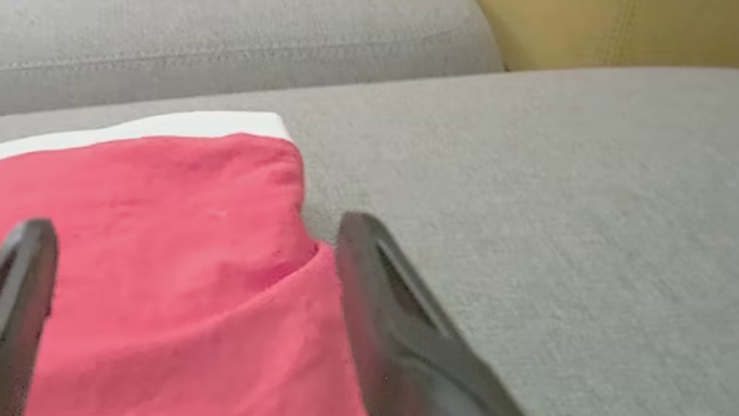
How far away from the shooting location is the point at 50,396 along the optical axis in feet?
0.509

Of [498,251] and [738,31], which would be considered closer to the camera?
[498,251]

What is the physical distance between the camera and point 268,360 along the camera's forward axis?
6.91 inches

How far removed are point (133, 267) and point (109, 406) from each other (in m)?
0.049

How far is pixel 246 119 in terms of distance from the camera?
0.260 metres

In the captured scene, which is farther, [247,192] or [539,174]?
[539,174]

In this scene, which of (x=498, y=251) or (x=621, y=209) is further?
(x=621, y=209)

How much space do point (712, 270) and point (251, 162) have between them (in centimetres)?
16.1

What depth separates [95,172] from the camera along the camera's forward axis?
0.224 metres

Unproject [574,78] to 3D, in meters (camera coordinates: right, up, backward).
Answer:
(0.110, 0.072, -0.424)

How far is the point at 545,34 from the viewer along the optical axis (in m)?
0.610

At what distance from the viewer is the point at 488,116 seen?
0.367 m

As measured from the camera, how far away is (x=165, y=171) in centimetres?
23.0

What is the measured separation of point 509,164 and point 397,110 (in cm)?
7.0

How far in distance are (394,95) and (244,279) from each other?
21.3 cm

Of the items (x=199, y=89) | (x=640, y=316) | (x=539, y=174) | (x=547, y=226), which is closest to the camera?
(x=640, y=316)

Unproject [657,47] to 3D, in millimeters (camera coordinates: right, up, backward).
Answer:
(199, 115, -556)

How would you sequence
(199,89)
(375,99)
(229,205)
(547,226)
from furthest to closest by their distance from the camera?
(199,89) > (375,99) > (547,226) > (229,205)

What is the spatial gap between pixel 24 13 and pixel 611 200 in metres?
0.442

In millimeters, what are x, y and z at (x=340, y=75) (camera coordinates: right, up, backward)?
(-22, 99, -530)

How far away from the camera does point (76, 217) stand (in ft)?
0.680

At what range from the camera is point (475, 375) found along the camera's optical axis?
0.280ft

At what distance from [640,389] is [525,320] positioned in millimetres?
36
